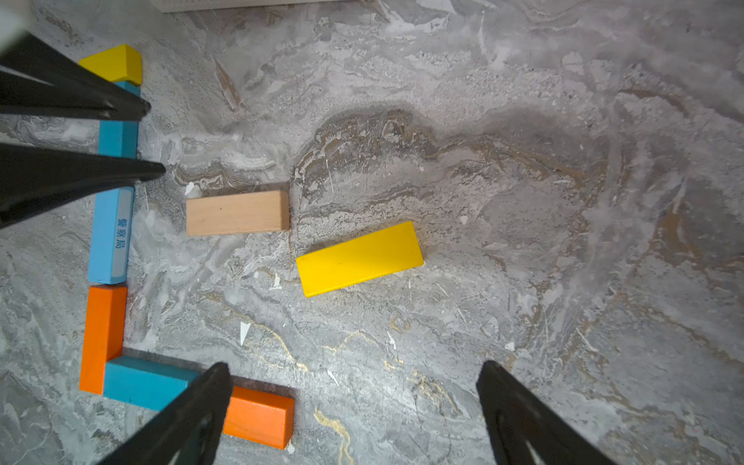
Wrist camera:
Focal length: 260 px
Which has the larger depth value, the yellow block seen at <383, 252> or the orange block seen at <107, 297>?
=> The orange block.
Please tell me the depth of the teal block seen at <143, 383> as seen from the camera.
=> ~8.9 inches.
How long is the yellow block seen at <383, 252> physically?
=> ~3.6 inches.
